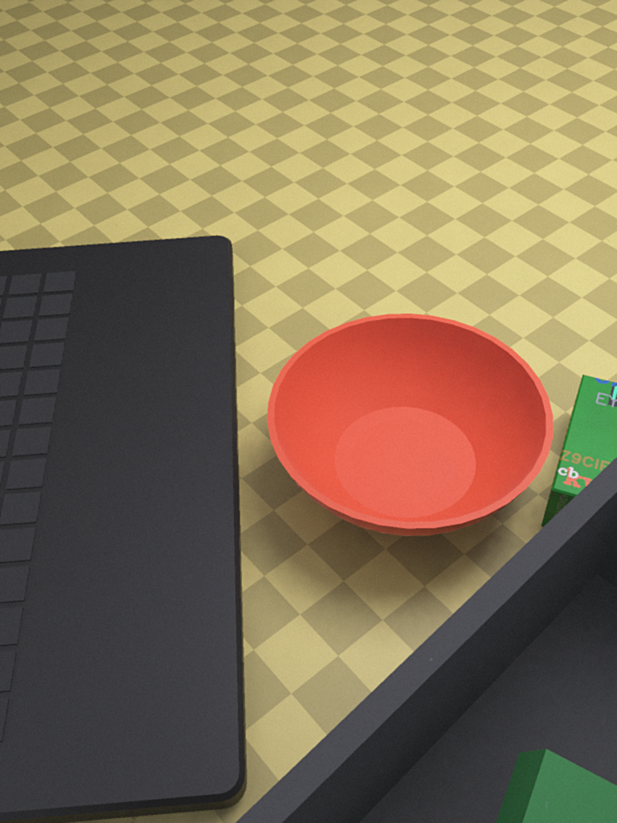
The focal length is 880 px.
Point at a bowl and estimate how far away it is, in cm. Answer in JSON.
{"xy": [410, 423], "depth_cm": 42.1}
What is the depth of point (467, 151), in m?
0.579
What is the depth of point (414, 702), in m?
0.268
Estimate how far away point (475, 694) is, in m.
0.324
